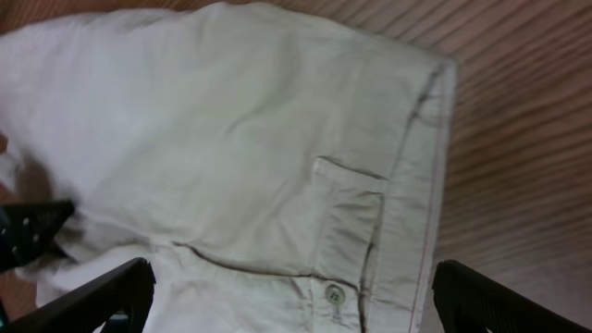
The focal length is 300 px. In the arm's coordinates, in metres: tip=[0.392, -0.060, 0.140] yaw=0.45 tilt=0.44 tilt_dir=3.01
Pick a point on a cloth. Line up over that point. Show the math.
Cloth: at (233, 126)
Spot straight below the gripper: (365, 177)
Error right in the picture ≈ -0.116 m
Error up in the picture ≈ 0.035 m
Picture right, in the arm's axes = (cos(yaw), sin(yaw)) = (cos(0.45), sin(0.45)) = (0.900, 0.435)
Picture up, in the arm's axes = (-sin(yaw), cos(yaw)) = (-0.435, 0.900)
Move = error right × picture right + error up × picture up = -0.116 × (0.900, 0.435) + 0.035 × (-0.435, 0.900) = (-0.120, -0.019) m
New position = tip + move = (0.392, -0.060) + (-0.120, -0.019) = (0.272, -0.079) m
Distance to move = √((-0.120)² + (-0.019)²) = 0.121 m
Lined up to begin with (within 0.02 m)? 0.121 ≥ 0.02, so no
